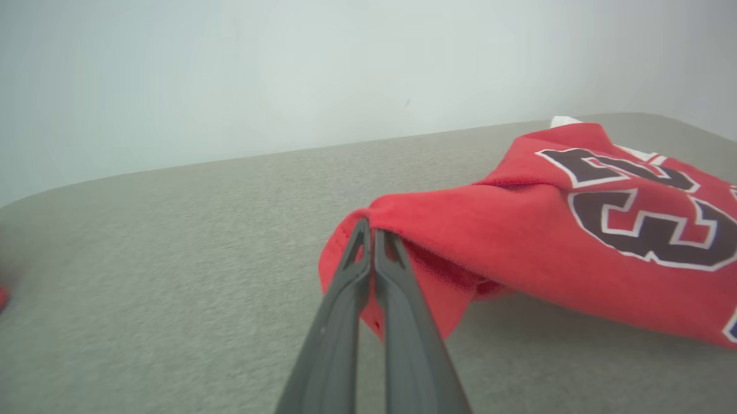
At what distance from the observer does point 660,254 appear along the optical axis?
13.8 centimetres

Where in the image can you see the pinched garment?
[517,230]

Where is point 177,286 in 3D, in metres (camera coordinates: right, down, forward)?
(-0.129, 0.046, 0.187)

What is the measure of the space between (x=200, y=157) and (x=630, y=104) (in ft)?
3.167

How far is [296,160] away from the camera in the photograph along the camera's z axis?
0.333m

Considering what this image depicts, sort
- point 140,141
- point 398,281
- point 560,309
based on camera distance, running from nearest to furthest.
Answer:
point 398,281
point 560,309
point 140,141

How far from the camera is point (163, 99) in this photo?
0.435 meters

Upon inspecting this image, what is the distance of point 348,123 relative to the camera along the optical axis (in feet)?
1.721

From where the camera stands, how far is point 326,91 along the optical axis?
482 millimetres

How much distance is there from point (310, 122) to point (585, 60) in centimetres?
58.0

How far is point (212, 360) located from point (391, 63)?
1.628ft

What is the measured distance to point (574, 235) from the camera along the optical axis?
0.443 feet

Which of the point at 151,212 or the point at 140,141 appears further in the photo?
the point at 140,141

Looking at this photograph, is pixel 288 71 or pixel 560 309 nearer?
pixel 560 309

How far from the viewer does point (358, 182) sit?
0.279m

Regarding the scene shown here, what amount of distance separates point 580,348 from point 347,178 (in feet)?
0.741

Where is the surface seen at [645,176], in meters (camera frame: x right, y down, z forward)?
(0.162, -0.025, 0.154)

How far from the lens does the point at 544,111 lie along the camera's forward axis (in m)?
0.602
